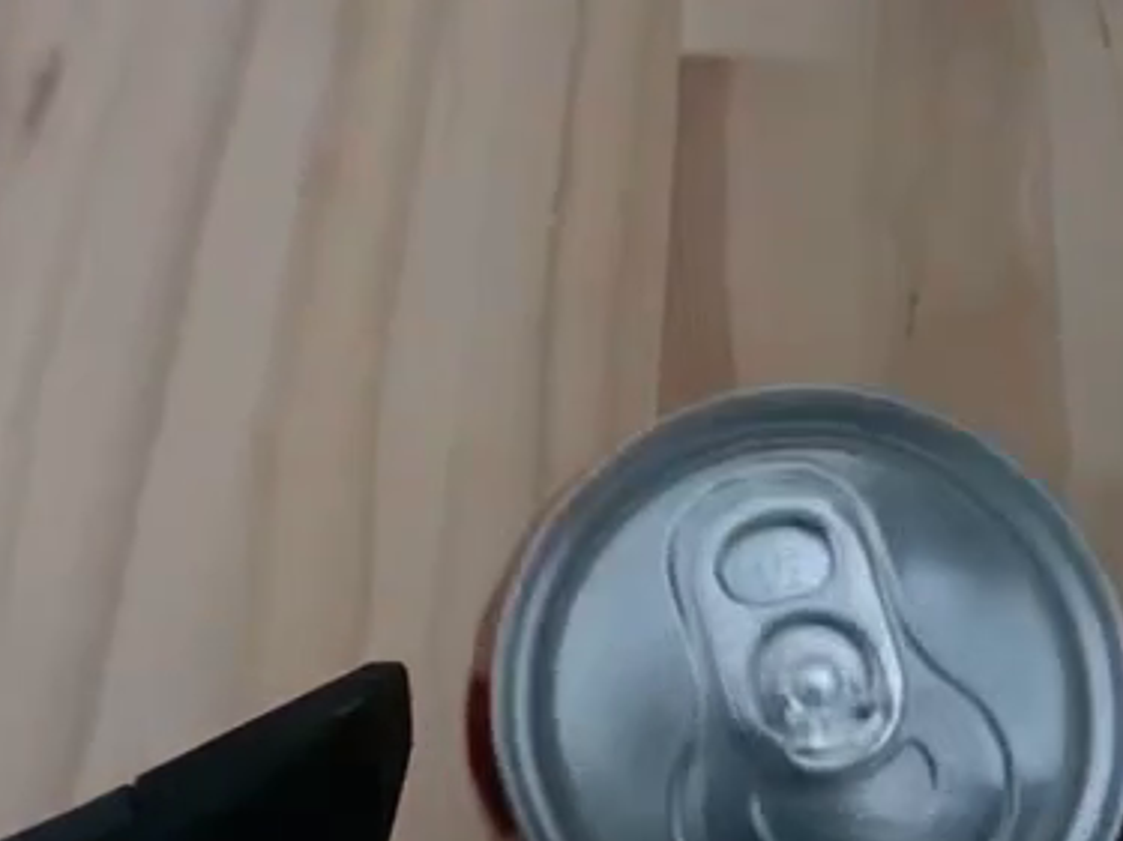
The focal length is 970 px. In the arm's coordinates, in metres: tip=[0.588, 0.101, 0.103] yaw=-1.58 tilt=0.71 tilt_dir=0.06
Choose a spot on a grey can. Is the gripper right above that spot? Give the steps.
Grey can: at (801, 704)
Going straight down, the gripper lands at: (762, 717)
Gap right in the picture ~ 0.003 m
Gap up in the picture ~ -0.004 m
Picture right, in the arm's axes = (cos(yaw), sin(yaw)) = (cos(-1.58), sin(-1.58)) = (-0.009, -1.000)
Picture up, in the arm's axes = (-sin(yaw), cos(yaw)) = (1.000, -0.009)
Move = gap right * picture right + gap up * picture up = 0.003 * (-0.009, -1.000) + (-0.004) * (1.000, -0.009) = (-0.004, -0.003) m
Target = tip + move = (0.588, 0.101) + (-0.004, -0.003) = (0.584, 0.098) m
Length of the move = sqrt((-0.004)**2 + (-0.003)**2) = 0.005 m
Lined up (within 0.02 m)? 0.005 < 0.02, so yes
